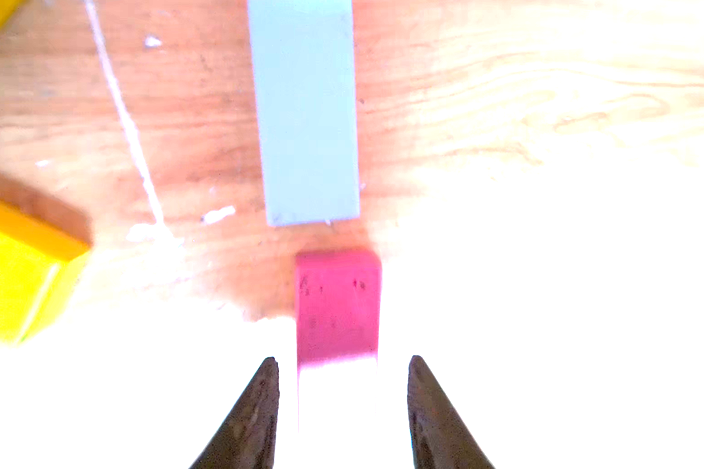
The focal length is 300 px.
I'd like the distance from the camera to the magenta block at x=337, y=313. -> 3.8 in
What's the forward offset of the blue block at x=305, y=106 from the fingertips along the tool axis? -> 1.1 in
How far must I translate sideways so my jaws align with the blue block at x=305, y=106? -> Left by 0.4 in
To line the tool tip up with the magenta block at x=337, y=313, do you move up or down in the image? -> Up
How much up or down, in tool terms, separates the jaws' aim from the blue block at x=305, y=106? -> Up by 2.8 in
